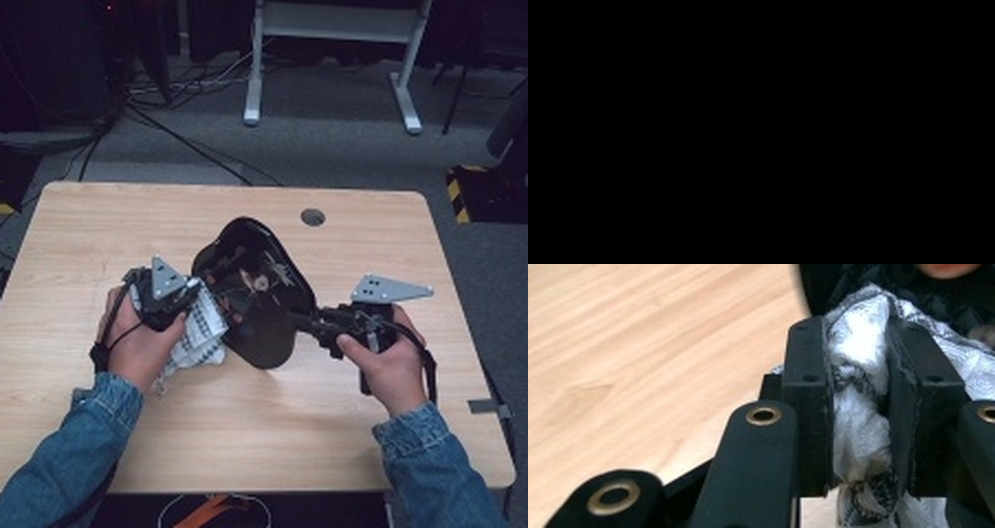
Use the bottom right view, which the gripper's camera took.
**Question:** Camera-to-spot at pixel [918, 430] range?
(a) 8 cm (b) 3 cm (c) 5 cm (d) 2 cm
**Answer:** (a) 8 cm

**Question:** What's the range from the camera to the spot at pixel [660, 450]?
(a) 40 cm (b) 22 cm
**Answer:** (b) 22 cm

**Question:** Estimate depth: the spot at pixel [882, 270].
(a) 5 cm (b) 3 cm (c) 10 cm
**Answer:** (c) 10 cm

**Question:** In this picture, how far from the camera is the spot at pixel [891, 282]?
(a) 15 cm (b) 10 cm
**Answer:** (b) 10 cm

**Question:** Report the depth value at the spot at pixel [644, 293].
(a) 21 cm (b) 30 cm
**Answer:** (b) 30 cm

**Question:** does the spot at pixel [646, 270] sit further than 40 cm away from the lens
(a) No (b) Yes
**Answer:** (a) No

**Question:** Tell me how far into the scene the spot at pixel [557, 287] sits, measured from the camera.
(a) 33 cm (b) 53 cm
**Answer:** (a) 33 cm

**Question:** distance from the spot at pixel [646, 270] to the spot at pixel [557, 287]?
(a) 5 cm (b) 7 cm
**Answer:** (b) 7 cm

